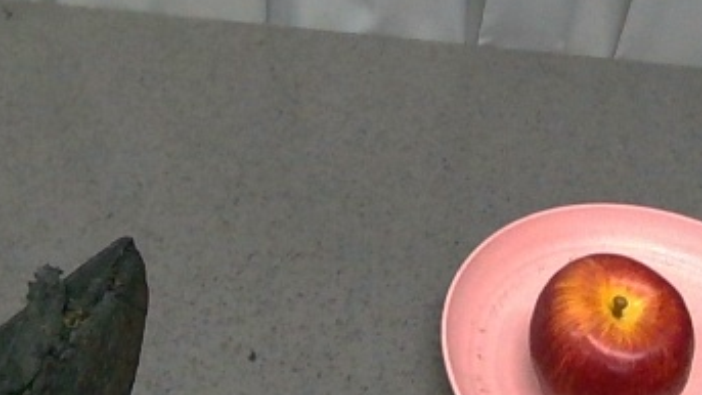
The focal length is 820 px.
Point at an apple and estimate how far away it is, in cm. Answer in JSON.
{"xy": [612, 340], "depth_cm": 37.8}
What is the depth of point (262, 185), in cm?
57.0
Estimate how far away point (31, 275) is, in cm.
48.5
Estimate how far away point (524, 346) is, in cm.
44.7
